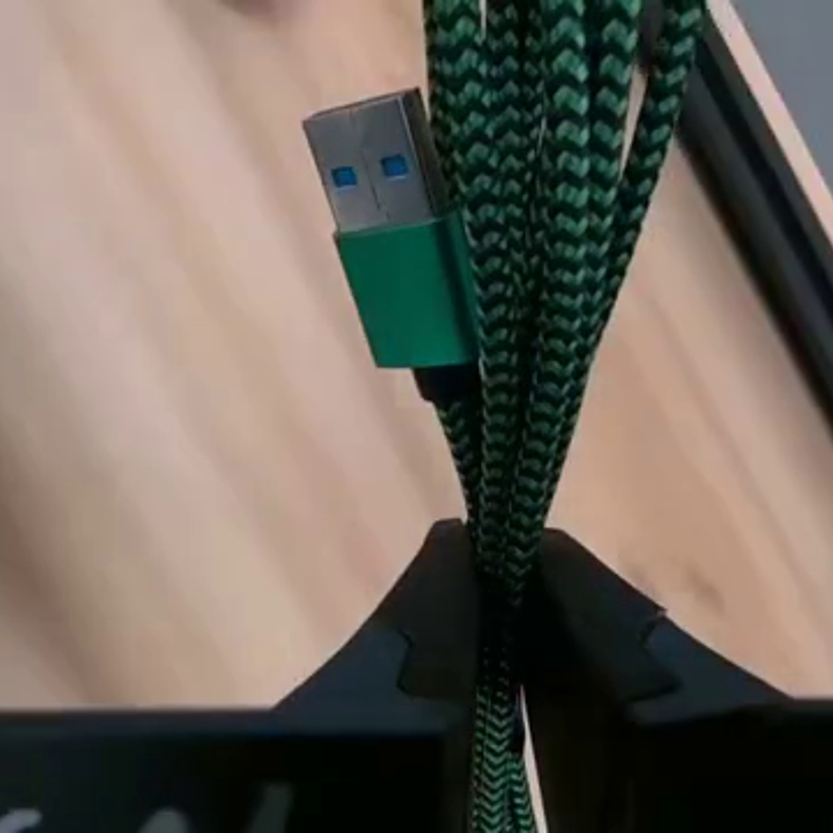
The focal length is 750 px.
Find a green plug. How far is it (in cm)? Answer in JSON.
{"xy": [387, 232], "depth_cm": 8.0}
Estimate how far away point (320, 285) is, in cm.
25.1
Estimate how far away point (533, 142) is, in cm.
7.5
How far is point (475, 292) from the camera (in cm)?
7.9
